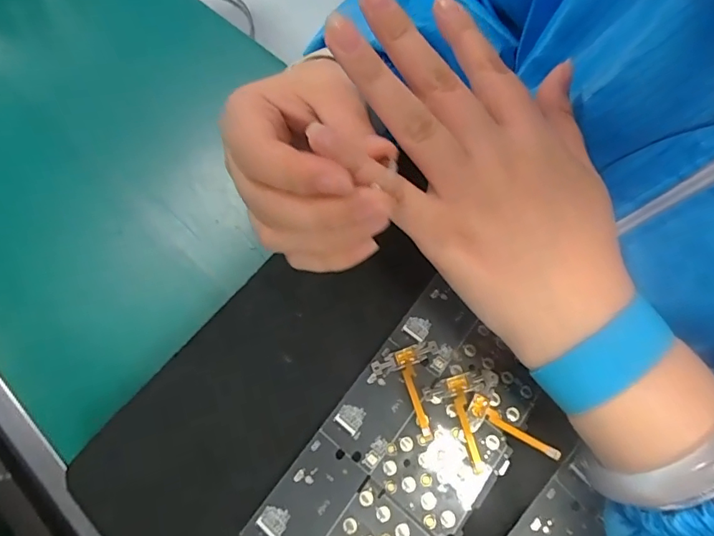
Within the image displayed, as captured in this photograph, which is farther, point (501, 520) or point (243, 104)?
point (501, 520)

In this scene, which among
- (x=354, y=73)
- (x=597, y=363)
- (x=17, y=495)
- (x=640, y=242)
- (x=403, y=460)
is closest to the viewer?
(x=354, y=73)

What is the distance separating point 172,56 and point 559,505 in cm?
57.5

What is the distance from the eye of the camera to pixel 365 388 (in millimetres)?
255

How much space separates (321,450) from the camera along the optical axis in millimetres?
248

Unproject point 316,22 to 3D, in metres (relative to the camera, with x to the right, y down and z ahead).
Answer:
(-0.151, -0.950, 1.760)

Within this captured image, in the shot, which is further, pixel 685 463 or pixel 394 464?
pixel 394 464

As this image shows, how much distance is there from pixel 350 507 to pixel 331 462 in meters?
0.021

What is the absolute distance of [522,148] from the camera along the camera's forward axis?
0.182m

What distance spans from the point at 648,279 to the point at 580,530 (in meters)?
0.118

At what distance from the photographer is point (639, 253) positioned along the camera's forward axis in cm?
22.0

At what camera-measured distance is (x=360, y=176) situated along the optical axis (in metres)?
0.165

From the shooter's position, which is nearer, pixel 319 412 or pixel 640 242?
pixel 640 242

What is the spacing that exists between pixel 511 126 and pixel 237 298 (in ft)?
0.607

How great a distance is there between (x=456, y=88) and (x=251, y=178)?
8.4cm

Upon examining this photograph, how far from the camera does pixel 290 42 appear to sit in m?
1.821

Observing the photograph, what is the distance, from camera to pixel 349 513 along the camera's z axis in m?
0.238

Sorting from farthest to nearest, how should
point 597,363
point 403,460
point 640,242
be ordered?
point 403,460, point 640,242, point 597,363

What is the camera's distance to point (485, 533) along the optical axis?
23.0 centimetres

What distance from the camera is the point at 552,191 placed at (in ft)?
0.588

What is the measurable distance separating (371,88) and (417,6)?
0.166 metres

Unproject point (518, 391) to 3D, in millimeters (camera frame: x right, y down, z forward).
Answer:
(83, 61, 247)

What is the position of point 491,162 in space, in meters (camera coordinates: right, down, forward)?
(0.052, -0.041, 0.177)
